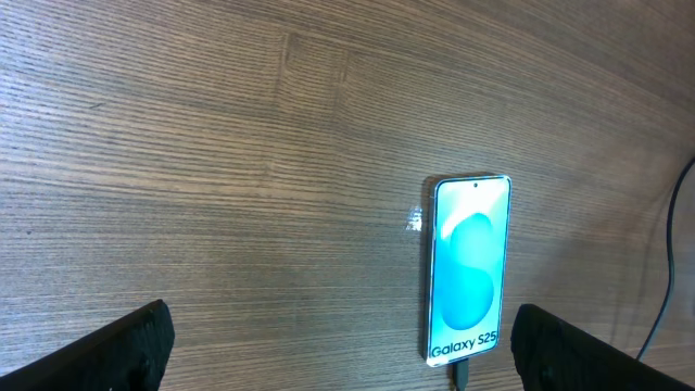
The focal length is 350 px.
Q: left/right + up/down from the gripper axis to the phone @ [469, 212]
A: Right 90 millimetres; down 52 millimetres
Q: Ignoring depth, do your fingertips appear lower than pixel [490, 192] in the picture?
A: Yes
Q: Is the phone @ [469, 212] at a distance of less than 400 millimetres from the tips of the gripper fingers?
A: Yes
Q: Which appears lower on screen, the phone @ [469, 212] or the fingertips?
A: The fingertips
